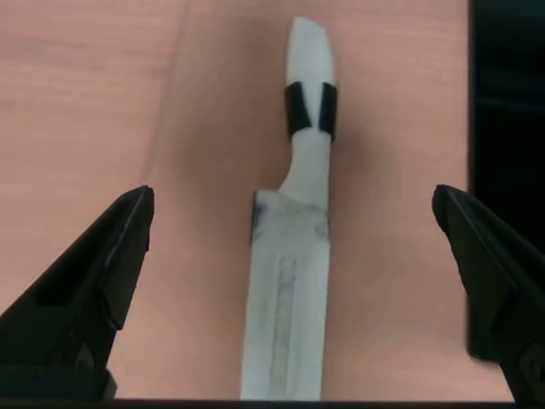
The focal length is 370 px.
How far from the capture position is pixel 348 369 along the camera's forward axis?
0.210 meters

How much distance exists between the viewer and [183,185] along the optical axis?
0.240 metres

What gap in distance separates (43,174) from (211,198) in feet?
0.365

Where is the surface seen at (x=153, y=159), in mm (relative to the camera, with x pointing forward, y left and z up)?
(245, 78, 30)

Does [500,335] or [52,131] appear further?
[52,131]

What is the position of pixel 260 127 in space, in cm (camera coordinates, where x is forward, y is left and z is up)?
(25.4, 0.8, 5.2)

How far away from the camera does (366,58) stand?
259 mm

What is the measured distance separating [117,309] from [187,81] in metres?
0.206

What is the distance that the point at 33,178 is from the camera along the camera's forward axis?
0.780ft

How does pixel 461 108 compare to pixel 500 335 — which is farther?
pixel 461 108

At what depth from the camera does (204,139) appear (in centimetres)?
25.1

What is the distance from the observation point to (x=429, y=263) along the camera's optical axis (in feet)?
0.752

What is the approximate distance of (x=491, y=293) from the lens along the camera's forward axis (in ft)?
0.300

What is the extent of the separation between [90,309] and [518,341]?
0.095 meters

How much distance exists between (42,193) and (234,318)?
0.479 feet

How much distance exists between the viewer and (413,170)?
24.6cm
